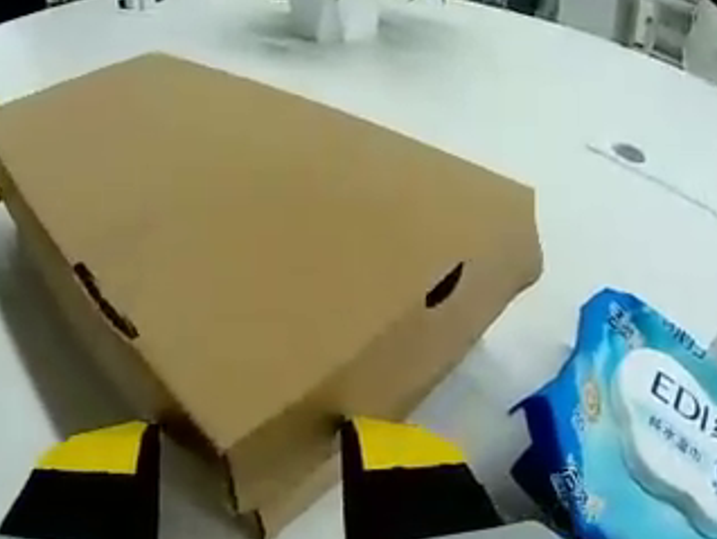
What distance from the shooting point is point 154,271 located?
4.98 inches

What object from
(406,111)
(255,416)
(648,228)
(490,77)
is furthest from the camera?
(490,77)

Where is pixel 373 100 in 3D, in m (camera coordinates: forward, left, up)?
(0.473, -0.020, 0.174)

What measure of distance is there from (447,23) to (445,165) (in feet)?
2.39

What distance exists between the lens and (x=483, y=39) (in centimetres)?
69.9

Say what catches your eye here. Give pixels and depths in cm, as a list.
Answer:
- box [246,226]: 14.4 cm

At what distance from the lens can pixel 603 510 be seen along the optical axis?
14.0cm

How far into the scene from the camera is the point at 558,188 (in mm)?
360

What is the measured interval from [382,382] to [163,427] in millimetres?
60

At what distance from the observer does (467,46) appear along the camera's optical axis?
0.66m

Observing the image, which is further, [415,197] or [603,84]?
[603,84]

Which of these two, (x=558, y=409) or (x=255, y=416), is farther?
(x=558, y=409)

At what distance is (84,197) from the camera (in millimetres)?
152

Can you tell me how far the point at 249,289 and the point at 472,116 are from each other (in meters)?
0.40

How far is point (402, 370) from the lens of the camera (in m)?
0.13

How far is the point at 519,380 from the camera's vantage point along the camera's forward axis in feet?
0.74

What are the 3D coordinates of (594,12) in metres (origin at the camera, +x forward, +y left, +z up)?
(2.394, -1.570, 1.491)

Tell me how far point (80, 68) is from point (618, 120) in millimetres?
742
